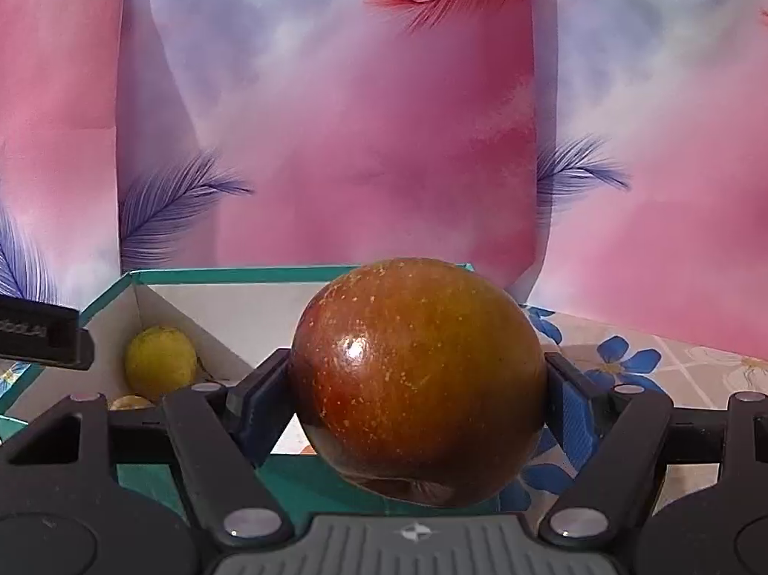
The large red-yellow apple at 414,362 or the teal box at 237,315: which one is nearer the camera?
large red-yellow apple

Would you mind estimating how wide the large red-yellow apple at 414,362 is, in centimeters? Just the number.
5.6

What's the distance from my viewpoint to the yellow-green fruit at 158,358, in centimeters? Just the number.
40.4

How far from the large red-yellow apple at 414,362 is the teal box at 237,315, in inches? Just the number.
14.3

